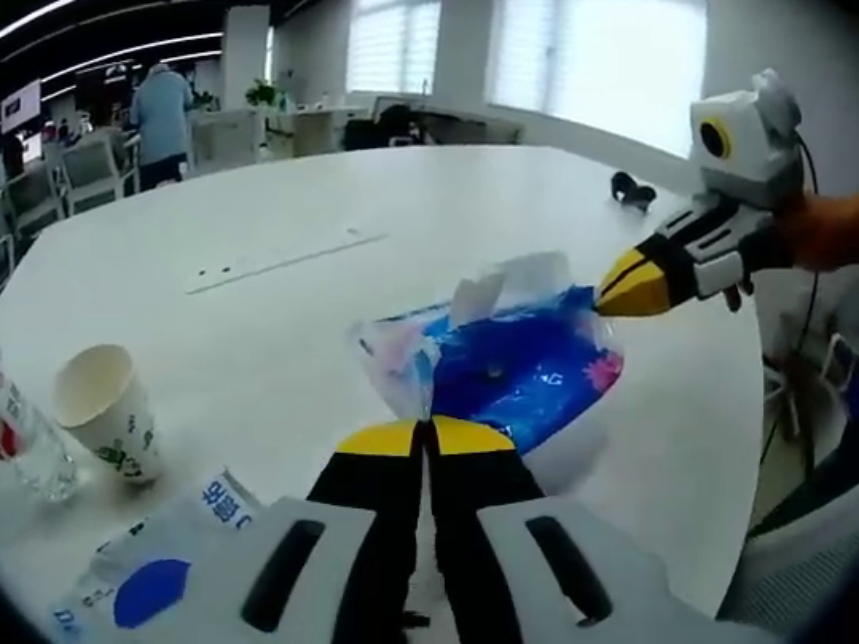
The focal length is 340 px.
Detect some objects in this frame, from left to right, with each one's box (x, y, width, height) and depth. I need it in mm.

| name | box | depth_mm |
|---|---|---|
| green potted plant | [245, 78, 35, 29] | 2878 |
| white blue plastic packet | [354, 252, 269, 202] | 156 |
| small black object | [610, 171, 47, 43] | 842 |

